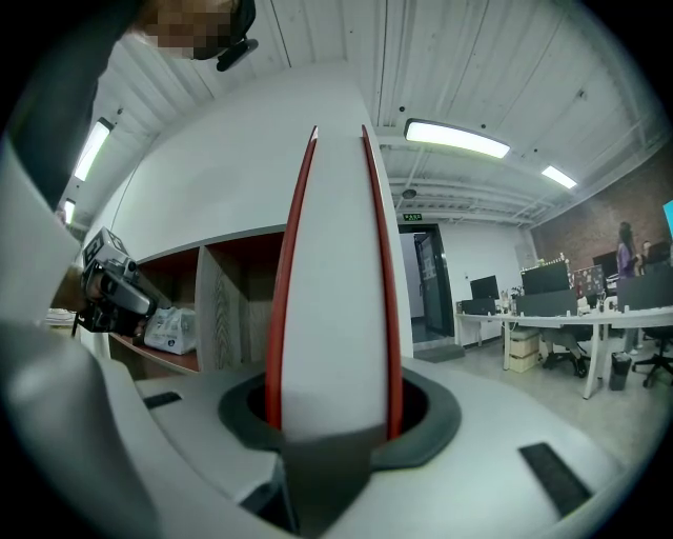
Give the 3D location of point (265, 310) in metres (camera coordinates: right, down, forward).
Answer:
(-0.152, 0.086, 0.313)

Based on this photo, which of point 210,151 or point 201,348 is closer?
point 201,348

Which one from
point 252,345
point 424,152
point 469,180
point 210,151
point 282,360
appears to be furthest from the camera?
point 469,180

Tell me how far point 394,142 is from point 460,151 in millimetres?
1003

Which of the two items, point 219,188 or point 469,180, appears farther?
point 469,180

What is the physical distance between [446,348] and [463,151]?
315.6cm

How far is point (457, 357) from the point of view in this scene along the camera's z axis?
220.5 centimetres

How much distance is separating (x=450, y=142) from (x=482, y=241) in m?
2.848

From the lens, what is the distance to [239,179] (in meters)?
0.399

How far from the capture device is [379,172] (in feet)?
1.218

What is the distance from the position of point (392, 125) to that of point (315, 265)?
79.98 inches

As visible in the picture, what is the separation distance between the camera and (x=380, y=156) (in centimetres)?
38.6

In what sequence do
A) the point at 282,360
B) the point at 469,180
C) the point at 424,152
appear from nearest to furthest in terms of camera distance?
1. the point at 282,360
2. the point at 424,152
3. the point at 469,180

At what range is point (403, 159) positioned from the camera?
169.2 centimetres

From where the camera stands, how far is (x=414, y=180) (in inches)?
74.36

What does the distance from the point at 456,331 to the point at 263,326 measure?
344.9 centimetres

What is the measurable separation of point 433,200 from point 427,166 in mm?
921

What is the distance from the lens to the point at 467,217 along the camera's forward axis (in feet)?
8.661

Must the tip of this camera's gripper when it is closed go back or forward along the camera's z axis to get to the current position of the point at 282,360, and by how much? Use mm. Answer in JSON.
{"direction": "back", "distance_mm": 52}

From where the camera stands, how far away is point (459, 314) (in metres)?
2.475

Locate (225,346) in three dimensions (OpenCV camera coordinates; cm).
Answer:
(-20.0, 13.9, 23.3)

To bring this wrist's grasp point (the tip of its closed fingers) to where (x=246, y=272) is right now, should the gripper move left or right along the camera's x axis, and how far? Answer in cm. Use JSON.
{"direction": "left", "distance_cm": 19.3}

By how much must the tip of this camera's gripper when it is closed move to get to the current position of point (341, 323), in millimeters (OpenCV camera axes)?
(8, -32, -47)

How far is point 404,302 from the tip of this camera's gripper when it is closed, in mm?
242

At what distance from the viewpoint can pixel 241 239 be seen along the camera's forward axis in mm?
214

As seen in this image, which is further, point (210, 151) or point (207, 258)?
point (210, 151)

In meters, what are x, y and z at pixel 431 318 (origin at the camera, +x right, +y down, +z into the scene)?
(2.014, 1.056, 3.042)
